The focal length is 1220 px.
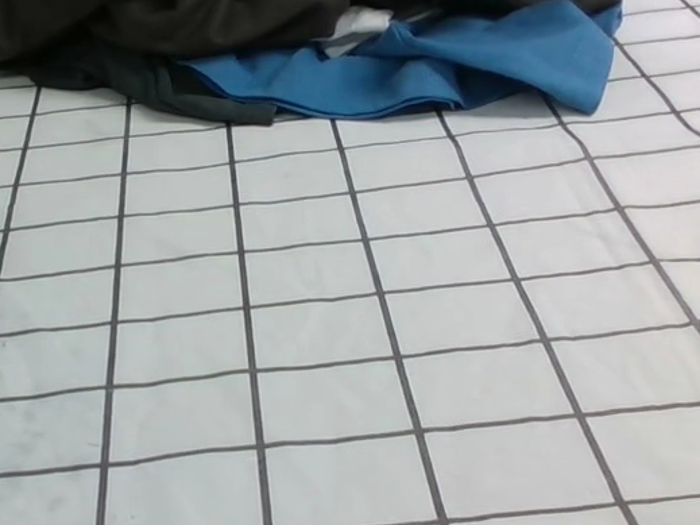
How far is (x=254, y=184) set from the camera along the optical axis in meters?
0.524

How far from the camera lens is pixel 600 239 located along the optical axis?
46.9 centimetres

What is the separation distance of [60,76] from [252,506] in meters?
0.357

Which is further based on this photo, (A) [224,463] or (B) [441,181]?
(B) [441,181]

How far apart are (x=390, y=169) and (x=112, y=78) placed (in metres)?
0.172

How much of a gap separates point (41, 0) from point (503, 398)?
35.8cm

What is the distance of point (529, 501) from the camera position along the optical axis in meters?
0.349

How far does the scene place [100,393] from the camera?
401 millimetres

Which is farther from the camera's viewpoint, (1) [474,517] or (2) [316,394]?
(2) [316,394]

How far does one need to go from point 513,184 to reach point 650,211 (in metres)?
0.056

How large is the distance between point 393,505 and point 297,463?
0.035m

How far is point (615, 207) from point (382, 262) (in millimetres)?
96

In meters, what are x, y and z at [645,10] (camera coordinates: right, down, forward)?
(0.152, -0.130, 0.671)

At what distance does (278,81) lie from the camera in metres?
0.590

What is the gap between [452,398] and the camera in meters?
0.391

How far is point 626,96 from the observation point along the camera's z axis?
57.8 cm

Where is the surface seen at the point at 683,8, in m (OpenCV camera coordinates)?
(0.170, -0.130, 0.671)

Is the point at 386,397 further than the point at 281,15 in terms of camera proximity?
No

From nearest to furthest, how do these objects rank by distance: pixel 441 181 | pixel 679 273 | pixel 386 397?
pixel 386 397 → pixel 679 273 → pixel 441 181

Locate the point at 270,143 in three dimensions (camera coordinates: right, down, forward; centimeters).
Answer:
(-3.6, -5.4, 55.8)

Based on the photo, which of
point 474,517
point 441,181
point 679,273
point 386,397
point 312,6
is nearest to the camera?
point 474,517

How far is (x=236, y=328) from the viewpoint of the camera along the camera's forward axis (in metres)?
0.429

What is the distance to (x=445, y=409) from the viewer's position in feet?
1.270
